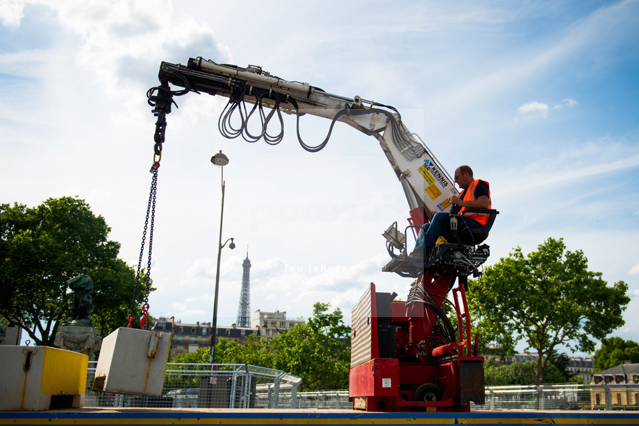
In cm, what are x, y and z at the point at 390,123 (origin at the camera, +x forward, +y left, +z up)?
(938, -142, 179)

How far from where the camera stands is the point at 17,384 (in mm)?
4074

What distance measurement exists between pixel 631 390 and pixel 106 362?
14131 millimetres

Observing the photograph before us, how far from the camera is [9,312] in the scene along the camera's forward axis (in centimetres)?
2772

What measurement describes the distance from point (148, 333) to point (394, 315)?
414cm

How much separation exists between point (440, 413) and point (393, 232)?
4.78m

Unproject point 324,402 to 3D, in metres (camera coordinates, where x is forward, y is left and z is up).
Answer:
(18.83, -0.21, -7.60)

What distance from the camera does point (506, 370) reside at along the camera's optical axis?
167 feet

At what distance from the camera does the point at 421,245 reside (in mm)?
7547

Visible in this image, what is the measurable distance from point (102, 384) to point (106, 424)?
4.62ft

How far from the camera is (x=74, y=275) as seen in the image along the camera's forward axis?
27.6 metres

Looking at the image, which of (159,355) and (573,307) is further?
(573,307)

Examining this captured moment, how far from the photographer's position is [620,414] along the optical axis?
4.52 meters

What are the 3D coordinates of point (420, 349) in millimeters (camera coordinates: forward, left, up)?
(7098, -1525, -2059)

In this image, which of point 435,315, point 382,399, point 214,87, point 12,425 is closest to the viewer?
point 12,425

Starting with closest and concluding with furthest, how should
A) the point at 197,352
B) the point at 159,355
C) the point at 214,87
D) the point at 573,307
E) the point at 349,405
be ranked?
1. the point at 159,355
2. the point at 214,87
3. the point at 349,405
4. the point at 573,307
5. the point at 197,352

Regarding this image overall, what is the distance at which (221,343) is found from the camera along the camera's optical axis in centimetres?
6112

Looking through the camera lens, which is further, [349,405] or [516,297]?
[516,297]

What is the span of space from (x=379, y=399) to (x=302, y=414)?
78.2 inches

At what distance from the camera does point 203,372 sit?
1098cm

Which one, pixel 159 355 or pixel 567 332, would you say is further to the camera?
pixel 567 332

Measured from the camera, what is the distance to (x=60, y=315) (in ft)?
93.1

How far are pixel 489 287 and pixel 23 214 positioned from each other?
29.1 m
